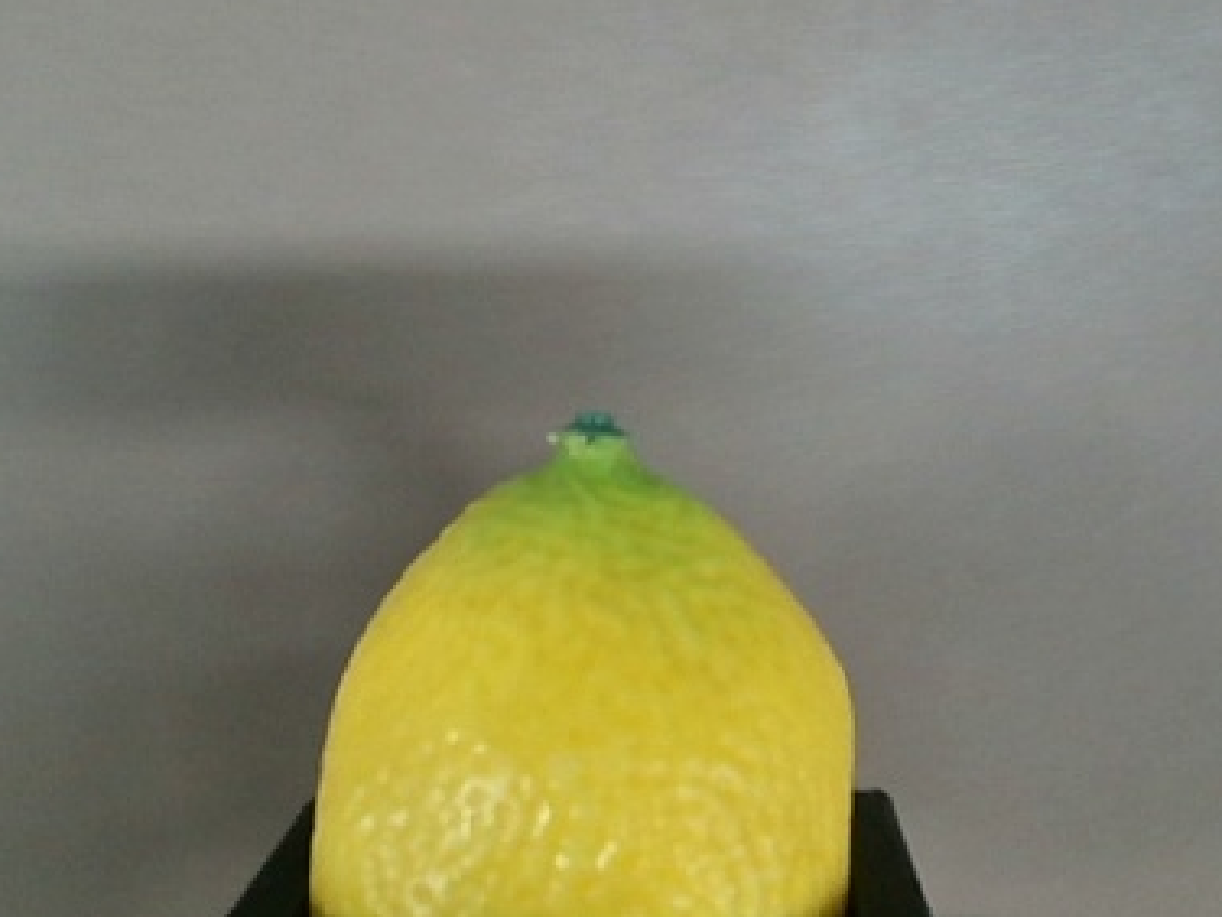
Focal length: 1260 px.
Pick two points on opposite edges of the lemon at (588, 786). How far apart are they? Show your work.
Real size ≈ 5.4 cm
Edge pixels: (320, 786), (849, 786)
Size in pixels = 849 - 320 = 529 px
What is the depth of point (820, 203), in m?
0.231
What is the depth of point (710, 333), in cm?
23.3
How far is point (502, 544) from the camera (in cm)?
13.4
